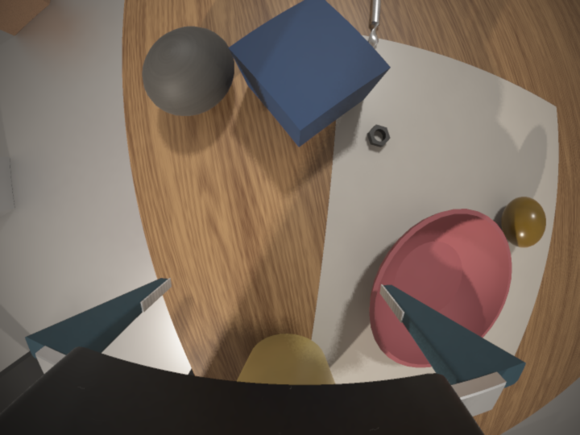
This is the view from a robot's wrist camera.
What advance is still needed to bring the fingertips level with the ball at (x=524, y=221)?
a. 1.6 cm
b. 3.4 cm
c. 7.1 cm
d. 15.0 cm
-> a
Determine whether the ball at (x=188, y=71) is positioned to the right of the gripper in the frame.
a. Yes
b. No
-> b
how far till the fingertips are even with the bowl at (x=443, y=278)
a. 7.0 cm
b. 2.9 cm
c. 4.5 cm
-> c
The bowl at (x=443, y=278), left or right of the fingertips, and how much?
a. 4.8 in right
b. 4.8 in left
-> a
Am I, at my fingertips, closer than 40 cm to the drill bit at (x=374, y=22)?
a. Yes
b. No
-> a
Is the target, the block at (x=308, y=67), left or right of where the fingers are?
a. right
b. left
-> a
